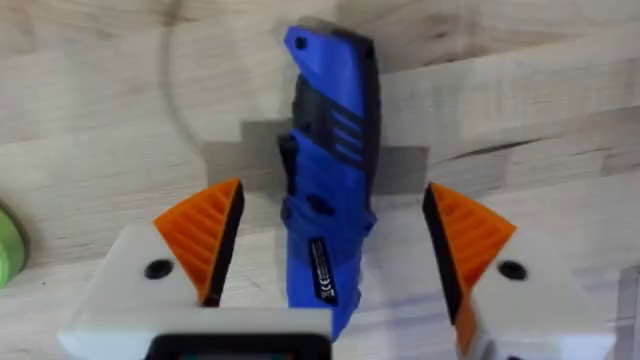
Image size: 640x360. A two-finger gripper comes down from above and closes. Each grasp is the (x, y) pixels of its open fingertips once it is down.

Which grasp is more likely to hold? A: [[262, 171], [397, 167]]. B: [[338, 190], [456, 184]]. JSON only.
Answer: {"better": "A", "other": "finger_hits_object"}

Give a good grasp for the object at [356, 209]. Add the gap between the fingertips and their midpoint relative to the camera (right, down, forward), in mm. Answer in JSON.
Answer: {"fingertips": [[265, 181], [386, 179]], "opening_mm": 73, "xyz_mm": [1, 4, 221]}

